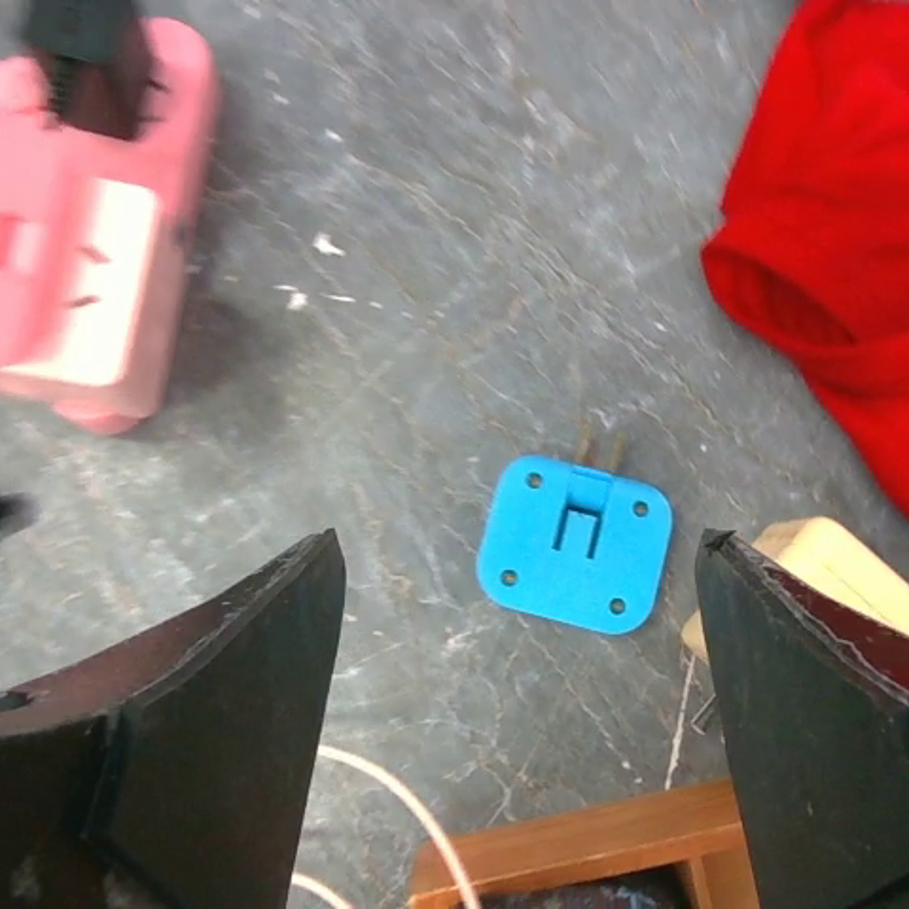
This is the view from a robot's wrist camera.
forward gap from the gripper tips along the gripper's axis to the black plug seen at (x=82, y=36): 7 inches
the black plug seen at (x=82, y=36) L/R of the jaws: left
